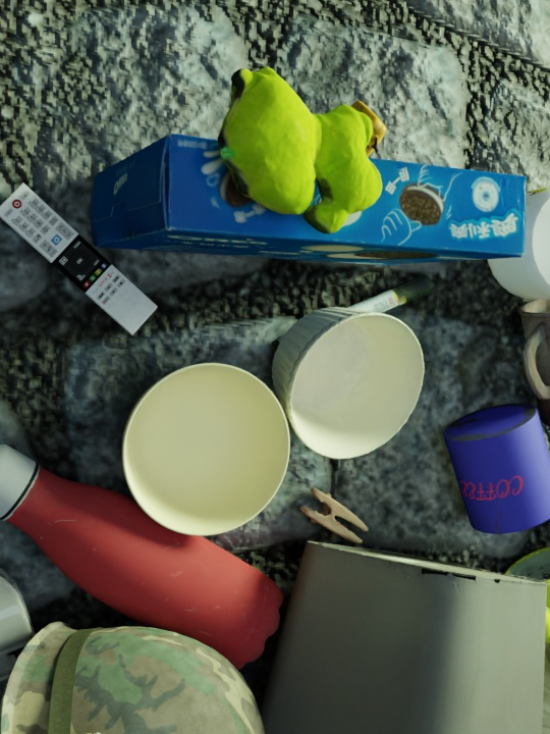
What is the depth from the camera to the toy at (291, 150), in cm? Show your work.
Edges: (222, 123), (382, 185)
Physical span across the view ≈ 9.2 cm
Apparent span = sqrt((382 - 222)^2 + (185 - 123)^2) = 172 px
Focal length ≈ 930 px
Depth = focal length * physical span / apparent span = 930 * 9.2 / 172 = 49.7 cm
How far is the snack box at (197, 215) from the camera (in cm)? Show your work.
Edges: (92, 188), (525, 215)
Physical span across the view ≈ 28.9 cm
Apparent span = sqrt((525 - 92)^2 + (215 - 188)^2) = 434 px
Depth = focal length * physical span / apparent span = 930 * 28.9 / 434 = 61.9 cm
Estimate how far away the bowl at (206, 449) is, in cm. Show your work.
Edges: (207, 362), (207, 537)
Physical span across the view ≈ 12.4 cm
Apparent span = 537 - 362 = 175 px
Depth = focal length * physical span / apparent span = 930 * 12.4 / 175 = 65.9 cm
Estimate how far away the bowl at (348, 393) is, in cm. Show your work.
Edges: (271, 379), (424, 379)
Physical span across the view ≈ 11.6 cm
Apparent span = 424 - 271 = 153 px
Depth = focal length * physical span / apparent span = 930 * 11.6 / 153 = 70.5 cm
